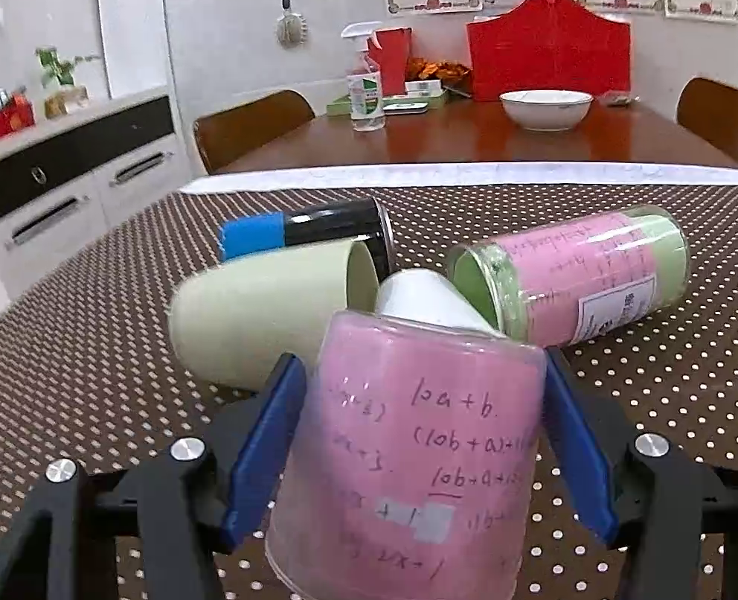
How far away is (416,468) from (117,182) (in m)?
1.512

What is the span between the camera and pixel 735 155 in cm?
67.1

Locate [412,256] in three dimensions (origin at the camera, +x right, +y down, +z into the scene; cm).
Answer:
(3.5, -3.5, 36.8)

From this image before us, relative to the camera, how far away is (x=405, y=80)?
1.139 m

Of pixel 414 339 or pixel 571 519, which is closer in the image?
pixel 414 339

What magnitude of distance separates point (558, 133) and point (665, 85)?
2.373 ft

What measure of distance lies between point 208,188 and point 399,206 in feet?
1.039

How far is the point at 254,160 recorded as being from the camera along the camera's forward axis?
74.2 centimetres

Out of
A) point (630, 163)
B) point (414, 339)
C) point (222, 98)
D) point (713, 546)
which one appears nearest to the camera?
point (414, 339)

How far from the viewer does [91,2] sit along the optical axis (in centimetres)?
130.0

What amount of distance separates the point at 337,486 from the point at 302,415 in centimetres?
2.2

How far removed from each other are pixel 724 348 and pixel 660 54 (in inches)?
48.04

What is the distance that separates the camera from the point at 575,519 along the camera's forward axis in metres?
0.157

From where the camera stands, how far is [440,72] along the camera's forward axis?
1.089 m

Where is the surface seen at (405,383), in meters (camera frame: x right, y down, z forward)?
(0.007, 0.017, 0.095)

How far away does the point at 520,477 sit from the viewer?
9.3cm

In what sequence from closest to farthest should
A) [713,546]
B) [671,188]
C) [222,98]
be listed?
1. [713,546]
2. [671,188]
3. [222,98]

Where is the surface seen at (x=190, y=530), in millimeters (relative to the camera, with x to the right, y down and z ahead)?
(-29, 37, 63)

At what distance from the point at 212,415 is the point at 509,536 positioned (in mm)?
190

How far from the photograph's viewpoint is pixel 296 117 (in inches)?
42.99

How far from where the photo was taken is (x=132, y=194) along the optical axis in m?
1.359

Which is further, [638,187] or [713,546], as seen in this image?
[638,187]

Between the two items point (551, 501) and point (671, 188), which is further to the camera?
point (671, 188)
